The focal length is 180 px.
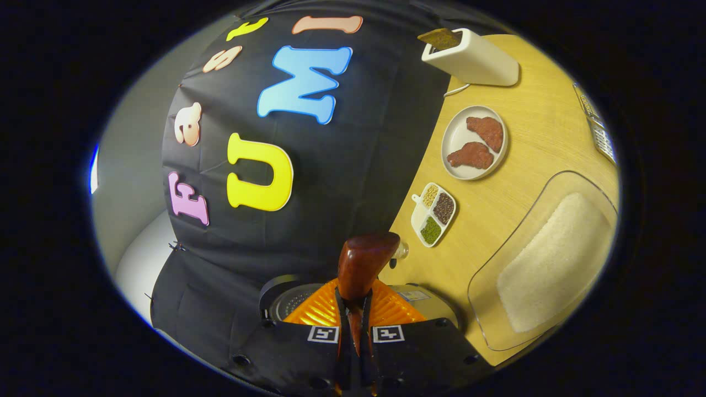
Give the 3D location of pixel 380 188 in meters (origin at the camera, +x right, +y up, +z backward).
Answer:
(0.096, 0.061, -0.680)

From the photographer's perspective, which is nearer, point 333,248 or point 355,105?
point 355,105

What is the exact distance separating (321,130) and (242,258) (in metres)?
0.848

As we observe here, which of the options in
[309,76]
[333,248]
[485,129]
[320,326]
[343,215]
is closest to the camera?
[320,326]

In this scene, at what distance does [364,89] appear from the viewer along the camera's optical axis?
19.34 inches

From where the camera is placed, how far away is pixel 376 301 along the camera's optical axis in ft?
0.316

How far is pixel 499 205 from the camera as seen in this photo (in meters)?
0.259

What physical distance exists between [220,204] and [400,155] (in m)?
0.844

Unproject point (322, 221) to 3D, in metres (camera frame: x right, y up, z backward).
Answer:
(-0.139, -0.091, -0.729)

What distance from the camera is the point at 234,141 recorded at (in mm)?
543

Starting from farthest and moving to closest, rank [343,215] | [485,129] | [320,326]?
[343,215] > [485,129] > [320,326]

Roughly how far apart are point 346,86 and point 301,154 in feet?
1.073

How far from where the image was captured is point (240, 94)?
1.499 feet

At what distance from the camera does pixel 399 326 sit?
0.062 metres

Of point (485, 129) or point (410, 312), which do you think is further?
point (485, 129)

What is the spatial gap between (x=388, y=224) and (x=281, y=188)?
47.9cm

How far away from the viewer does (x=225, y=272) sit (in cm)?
79.3

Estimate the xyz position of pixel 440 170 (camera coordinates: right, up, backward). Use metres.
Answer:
(0.257, 0.109, -0.486)

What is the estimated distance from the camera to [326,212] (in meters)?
0.711

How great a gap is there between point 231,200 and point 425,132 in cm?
87.5

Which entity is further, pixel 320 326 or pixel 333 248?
pixel 333 248

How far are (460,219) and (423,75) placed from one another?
1.914 feet

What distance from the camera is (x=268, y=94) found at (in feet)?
1.559
